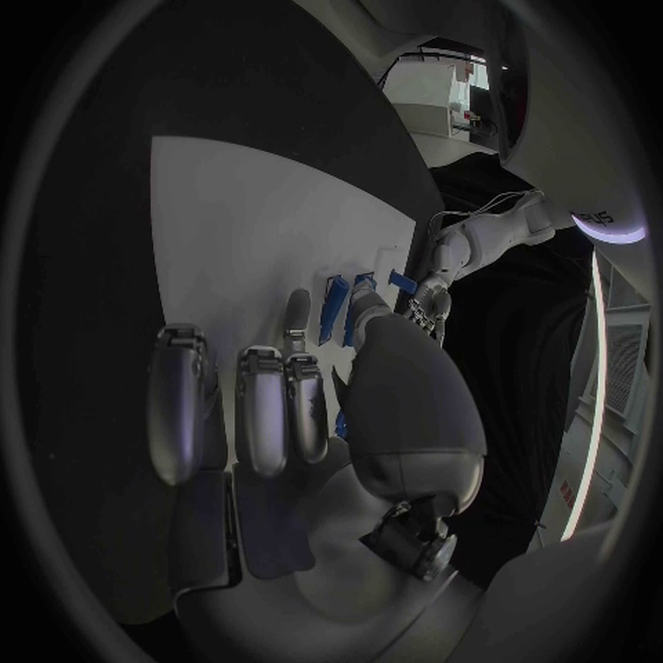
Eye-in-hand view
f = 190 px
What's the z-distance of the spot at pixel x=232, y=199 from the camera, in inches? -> Its depth is about 3.3 in.
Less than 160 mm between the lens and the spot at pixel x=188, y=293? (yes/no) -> yes
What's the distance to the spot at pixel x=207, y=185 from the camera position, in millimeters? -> 72 mm, roughly.
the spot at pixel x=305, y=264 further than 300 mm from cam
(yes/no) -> no
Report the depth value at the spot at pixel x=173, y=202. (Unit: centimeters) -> Maybe 6.2 cm.
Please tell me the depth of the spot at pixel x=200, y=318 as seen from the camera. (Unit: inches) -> Roughly 3.7 in.
